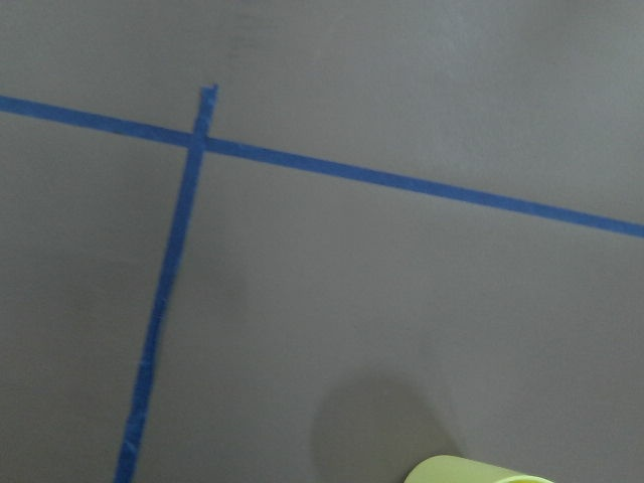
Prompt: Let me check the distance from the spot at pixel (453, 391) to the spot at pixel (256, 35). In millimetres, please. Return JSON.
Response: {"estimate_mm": 241}

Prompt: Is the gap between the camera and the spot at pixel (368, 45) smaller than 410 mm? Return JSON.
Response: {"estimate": true}

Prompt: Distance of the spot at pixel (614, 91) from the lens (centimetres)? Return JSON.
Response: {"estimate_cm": 30.5}

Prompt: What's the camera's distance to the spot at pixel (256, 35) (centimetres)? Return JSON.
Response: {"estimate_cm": 27.7}

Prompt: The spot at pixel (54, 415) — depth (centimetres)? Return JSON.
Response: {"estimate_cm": 24.4}

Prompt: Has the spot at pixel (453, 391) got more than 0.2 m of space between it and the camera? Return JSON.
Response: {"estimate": true}

